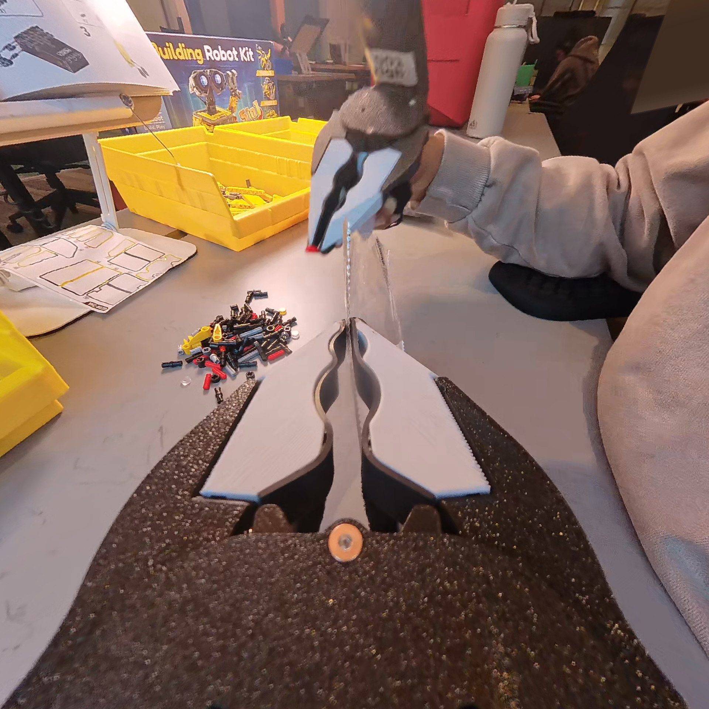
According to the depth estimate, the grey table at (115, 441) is 21.6 cm from the camera.
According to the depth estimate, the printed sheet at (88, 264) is 35.7 cm from the camera.
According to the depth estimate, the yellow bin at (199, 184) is 37.0 cm from the camera.
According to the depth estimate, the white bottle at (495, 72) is 72.4 cm from the camera.
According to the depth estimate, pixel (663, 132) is 30.1 cm from the camera.
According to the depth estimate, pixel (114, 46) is 29.5 cm from the camera.
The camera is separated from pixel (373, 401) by 10.3 cm.
